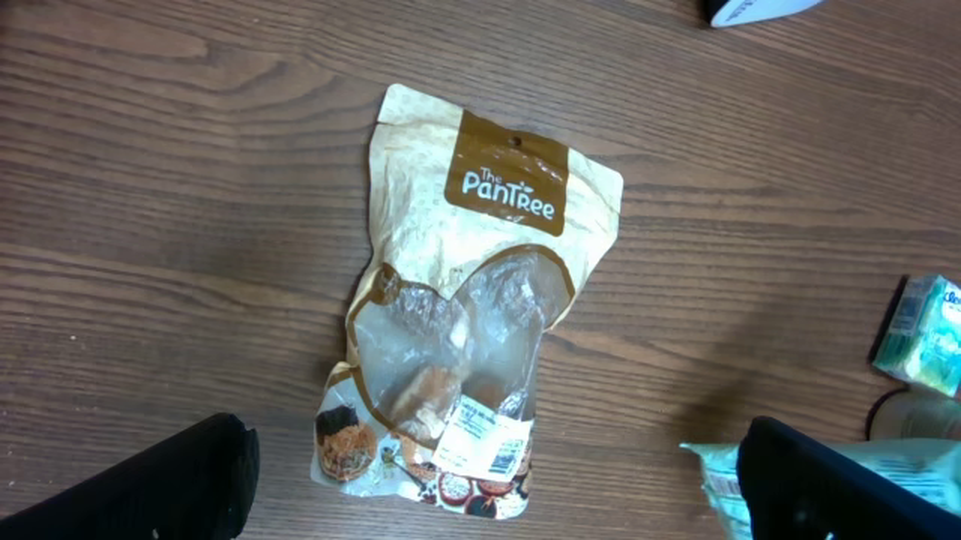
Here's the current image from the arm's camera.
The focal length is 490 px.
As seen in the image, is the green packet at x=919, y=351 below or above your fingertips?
Above
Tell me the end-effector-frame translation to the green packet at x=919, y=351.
Right 12.2 in, down 5.1 in and forward 8.4 in
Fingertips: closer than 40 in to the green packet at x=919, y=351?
Yes
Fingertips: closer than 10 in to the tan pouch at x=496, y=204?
Yes
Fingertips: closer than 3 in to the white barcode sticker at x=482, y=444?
No
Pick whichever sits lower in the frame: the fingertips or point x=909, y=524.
Point x=909, y=524
